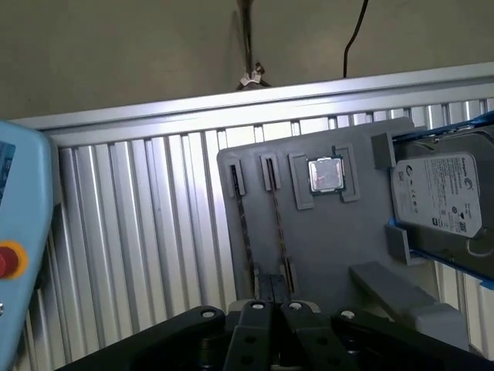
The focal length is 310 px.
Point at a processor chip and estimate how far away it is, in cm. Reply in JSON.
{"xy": [325, 173], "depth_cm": 30.3}
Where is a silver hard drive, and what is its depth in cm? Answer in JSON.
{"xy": [439, 189], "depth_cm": 23.3}
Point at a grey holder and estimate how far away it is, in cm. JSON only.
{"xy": [323, 239], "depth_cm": 31.9}
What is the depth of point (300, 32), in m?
1.044
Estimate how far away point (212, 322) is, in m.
0.102
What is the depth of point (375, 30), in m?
1.030
